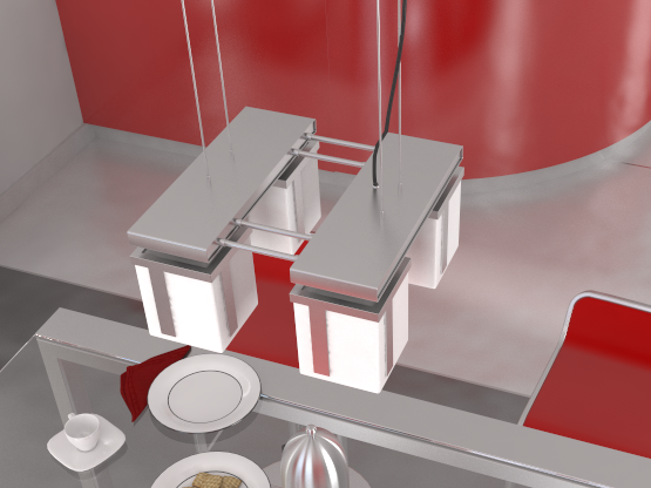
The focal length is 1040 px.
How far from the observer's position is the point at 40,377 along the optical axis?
2.06 metres

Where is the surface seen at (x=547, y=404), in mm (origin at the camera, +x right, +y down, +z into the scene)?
(495, 357, 2285)

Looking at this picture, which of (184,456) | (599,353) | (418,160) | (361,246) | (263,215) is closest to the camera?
(361,246)

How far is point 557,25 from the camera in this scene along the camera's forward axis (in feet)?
12.7

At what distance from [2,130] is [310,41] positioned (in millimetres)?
1273

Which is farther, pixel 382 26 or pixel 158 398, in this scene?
pixel 382 26

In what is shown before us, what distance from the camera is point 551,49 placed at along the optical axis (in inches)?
154

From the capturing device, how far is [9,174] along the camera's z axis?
4300mm

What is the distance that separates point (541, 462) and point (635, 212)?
2508mm

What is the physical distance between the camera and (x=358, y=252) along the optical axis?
1.13m

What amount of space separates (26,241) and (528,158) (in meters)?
2.02

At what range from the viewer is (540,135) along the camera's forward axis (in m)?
4.13

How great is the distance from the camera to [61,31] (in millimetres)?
4438

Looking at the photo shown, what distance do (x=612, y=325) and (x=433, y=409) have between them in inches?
26.3

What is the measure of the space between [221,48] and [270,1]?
0.33 metres

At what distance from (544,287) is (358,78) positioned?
1.06 metres

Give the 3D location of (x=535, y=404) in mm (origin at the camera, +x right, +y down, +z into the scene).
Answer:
(469, 357, 2286)

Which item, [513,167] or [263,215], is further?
[513,167]

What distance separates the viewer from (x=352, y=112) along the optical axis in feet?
13.4

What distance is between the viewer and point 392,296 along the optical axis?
1131 mm

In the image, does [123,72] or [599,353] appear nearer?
[599,353]

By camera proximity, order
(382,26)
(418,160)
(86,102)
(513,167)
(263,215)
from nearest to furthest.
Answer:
1. (418,160)
2. (263,215)
3. (382,26)
4. (513,167)
5. (86,102)

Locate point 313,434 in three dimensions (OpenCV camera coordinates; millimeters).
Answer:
(-17, 283, 1530)
